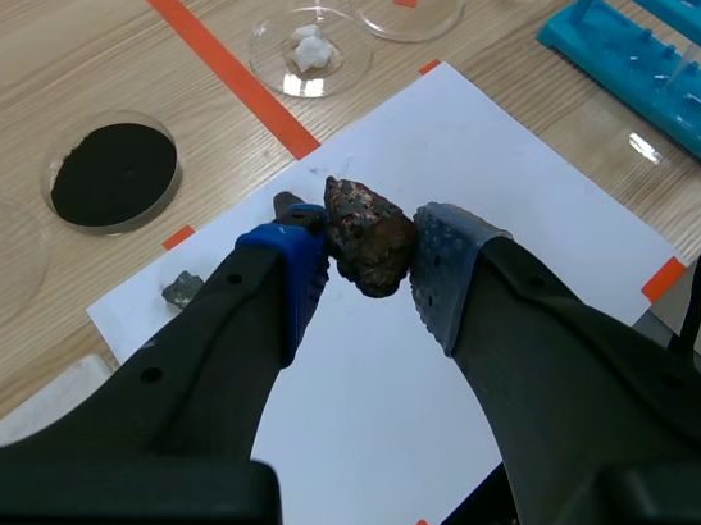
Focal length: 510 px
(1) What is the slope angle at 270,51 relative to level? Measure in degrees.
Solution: 1 degree.
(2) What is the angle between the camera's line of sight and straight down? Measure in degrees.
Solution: 23 degrees.
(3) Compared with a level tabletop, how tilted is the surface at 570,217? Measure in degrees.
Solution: 0 degrees.
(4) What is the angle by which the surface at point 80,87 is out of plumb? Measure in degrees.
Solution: 90 degrees.
